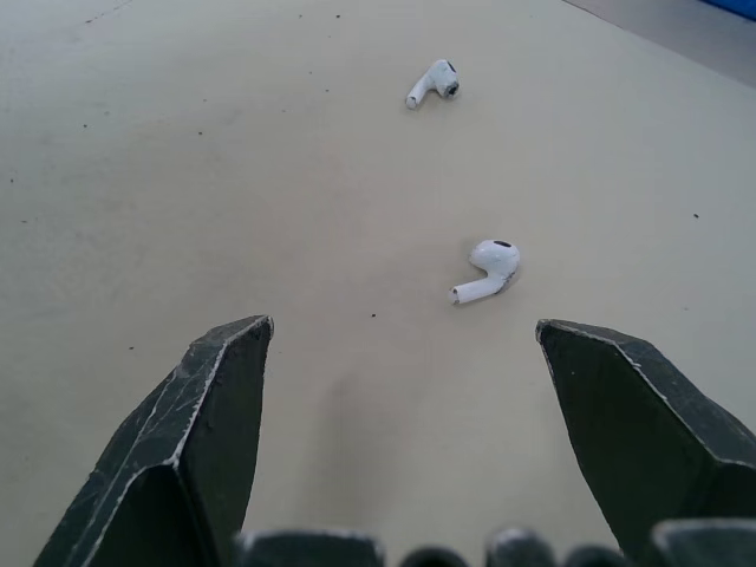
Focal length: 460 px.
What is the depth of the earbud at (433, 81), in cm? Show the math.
Physical span ≈ 2.2 cm
Opposite edges: (412, 88), (457, 75)
Span in the image = √((457 - 412)² + (88 - 75)²) = 47 px
Distance from the camera = focal length · physical span / span in the image = 460 · 2.2 / 47 = 21.5 cm
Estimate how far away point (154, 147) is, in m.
0.185
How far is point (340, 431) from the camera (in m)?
0.126
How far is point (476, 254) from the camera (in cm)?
16.1
